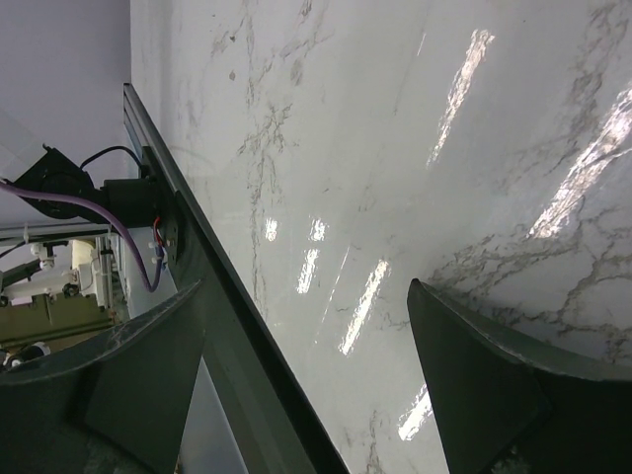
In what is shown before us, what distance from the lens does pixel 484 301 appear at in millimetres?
128

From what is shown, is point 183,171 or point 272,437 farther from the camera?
point 183,171

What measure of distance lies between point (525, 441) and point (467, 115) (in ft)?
0.32

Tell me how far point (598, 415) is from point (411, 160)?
0.11 metres

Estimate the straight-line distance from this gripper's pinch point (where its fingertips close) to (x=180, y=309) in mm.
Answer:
50

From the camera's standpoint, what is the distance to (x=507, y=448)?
7.7cm

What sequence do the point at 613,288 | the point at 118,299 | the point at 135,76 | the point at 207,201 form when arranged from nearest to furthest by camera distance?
1. the point at 613,288
2. the point at 207,201
3. the point at 135,76
4. the point at 118,299

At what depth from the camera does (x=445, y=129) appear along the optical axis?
0.13 metres

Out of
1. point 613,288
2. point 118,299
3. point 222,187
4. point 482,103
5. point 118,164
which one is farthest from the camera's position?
point 118,299

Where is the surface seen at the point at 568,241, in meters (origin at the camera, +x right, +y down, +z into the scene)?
(0.069, 0.001, 0.104)

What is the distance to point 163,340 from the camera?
4.07 inches

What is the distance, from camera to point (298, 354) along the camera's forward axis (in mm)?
243

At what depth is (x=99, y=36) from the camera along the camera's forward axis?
61.7cm

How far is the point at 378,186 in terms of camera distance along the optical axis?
16.4 centimetres

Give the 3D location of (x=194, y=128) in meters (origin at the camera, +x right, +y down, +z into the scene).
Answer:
(-0.117, -0.106, 0.373)

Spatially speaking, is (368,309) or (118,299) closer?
(368,309)

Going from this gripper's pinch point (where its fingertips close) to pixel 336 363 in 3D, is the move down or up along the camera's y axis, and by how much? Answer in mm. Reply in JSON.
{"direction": "down", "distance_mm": 47}

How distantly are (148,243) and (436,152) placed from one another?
558 millimetres

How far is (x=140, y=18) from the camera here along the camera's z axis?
524mm

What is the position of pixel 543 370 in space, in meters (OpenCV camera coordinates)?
(0.040, 0.023, 0.066)

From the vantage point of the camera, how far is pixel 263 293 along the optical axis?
10.96 inches

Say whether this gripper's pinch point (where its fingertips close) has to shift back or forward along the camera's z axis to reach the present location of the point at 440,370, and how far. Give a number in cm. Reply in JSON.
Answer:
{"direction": "back", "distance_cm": 3.3}

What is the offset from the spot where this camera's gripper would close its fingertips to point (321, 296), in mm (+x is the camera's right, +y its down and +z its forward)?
(6, 12, 63)

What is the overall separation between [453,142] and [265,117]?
14.5cm

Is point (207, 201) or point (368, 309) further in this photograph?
point (207, 201)

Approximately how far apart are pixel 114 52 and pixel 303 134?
0.60 m

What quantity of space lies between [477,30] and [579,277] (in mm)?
80
